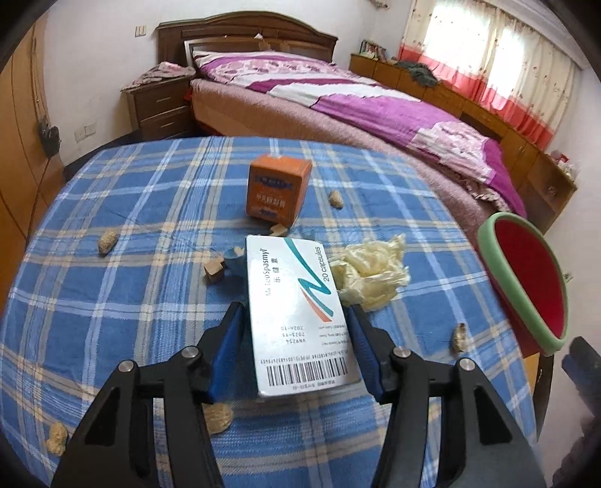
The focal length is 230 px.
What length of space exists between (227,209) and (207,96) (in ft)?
4.306

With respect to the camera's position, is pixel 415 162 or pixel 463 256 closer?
pixel 463 256

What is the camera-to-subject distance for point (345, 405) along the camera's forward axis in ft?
0.382

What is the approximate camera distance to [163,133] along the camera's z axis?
1.228 meters

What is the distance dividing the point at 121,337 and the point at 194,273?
76 millimetres

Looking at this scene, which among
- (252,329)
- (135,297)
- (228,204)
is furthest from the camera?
(228,204)

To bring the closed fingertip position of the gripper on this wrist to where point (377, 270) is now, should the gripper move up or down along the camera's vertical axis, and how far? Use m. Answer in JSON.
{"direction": "up", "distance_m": 0.020}

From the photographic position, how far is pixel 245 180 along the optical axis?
248mm

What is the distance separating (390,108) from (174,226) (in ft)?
3.876

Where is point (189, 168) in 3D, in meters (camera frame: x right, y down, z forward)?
(-0.133, -0.098, 0.250)

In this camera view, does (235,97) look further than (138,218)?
Yes

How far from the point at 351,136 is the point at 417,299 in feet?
2.239

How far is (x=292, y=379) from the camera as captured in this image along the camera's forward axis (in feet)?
0.281

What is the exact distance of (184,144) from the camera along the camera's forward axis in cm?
29.2

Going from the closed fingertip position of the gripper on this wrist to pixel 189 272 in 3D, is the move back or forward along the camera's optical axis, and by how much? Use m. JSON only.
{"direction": "forward", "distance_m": 0.031}

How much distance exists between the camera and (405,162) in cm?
36.6

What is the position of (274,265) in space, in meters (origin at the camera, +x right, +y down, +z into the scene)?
(-0.012, 0.009, 0.122)

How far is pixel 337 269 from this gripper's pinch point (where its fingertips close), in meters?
0.037

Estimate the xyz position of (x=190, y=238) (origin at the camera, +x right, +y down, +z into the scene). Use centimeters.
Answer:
(-9.2, -0.8, 18.2)

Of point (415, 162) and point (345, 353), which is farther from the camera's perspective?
point (415, 162)

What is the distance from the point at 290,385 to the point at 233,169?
0.243 m

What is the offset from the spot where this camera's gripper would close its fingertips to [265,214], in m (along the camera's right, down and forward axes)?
(-0.028, -0.064, 0.065)

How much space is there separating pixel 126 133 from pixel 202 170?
1.732 m

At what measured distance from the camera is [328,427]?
106 millimetres

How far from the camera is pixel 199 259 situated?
0.560 feet

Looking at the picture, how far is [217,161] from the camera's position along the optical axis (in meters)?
0.267

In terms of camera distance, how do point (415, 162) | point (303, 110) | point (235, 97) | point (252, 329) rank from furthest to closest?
point (235, 97) > point (303, 110) > point (415, 162) > point (252, 329)
